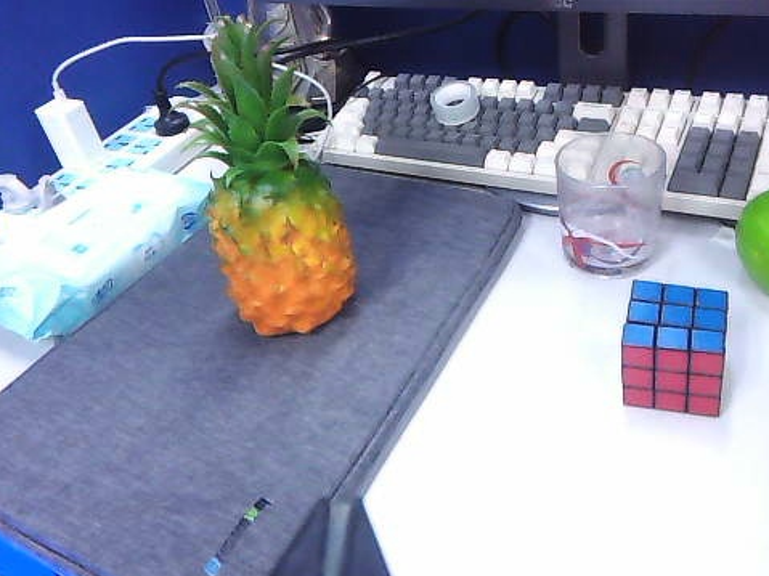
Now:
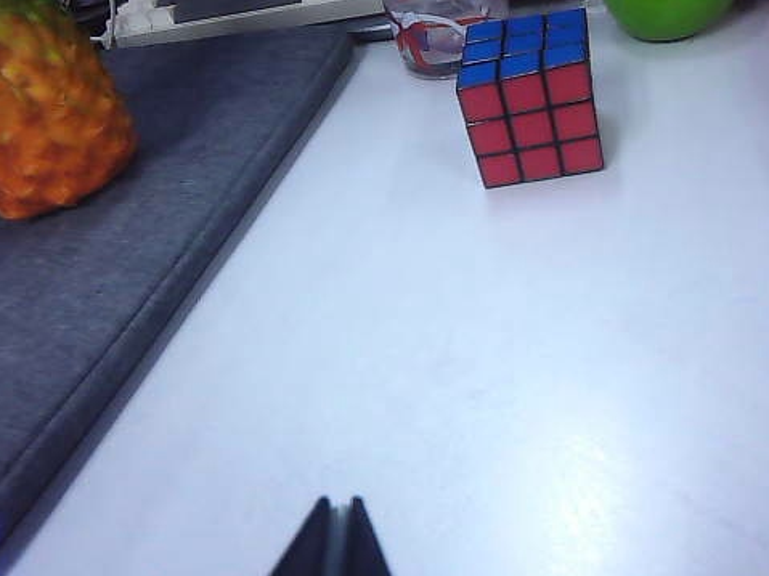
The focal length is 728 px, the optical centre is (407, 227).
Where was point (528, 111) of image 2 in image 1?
[672, 371]
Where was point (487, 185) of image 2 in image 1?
[625, 403]
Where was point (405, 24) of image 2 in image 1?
[575, 234]
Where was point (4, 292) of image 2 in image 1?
[262, 403]
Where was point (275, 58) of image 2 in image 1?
[460, 222]
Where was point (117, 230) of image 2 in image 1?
[342, 367]
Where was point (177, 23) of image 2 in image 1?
[378, 154]
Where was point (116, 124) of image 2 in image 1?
[349, 277]
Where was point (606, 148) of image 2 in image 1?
[722, 395]
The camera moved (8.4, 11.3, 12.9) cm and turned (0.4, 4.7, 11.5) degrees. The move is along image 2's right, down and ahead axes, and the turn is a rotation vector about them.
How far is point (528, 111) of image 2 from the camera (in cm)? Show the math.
In image 1: (672, 371)
Lens distortion: small
With the camera's turn undone = (672, 371) rotated by (-0.4, -4.7, -11.5) degrees = (630, 324)
Disparity in y = 324 - 111 = 213 px
Pixels from centre = 324 - 227 = 97 px
Depth = (focal length * move down - pixels from centre * move ahead) / disparity = (728 * 11.3 - 97 * 12.9) / 213 = (8226.4 - 1251.3) / 213 = 6975.1 / 213 = 32.7 cm
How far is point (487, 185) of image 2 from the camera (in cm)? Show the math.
In image 1: (625, 403)
Lens distortion: small
With the camera's turn undone = (625, 403) rotated by (-0.4, -4.7, -11.5) degrees = (592, 364)
Disparity in y = 364 - 185 = 179 px
Pixels from centre = 364 - 227 = 137 px
Depth = (focal length * move down - pixels from centre * move ahead) / disparity = (728 * 11.3 - 137 * 12.9) / 179 = (8226.4 - 1767.3) / 179 = 6459.1 / 179 = 36.1 cm
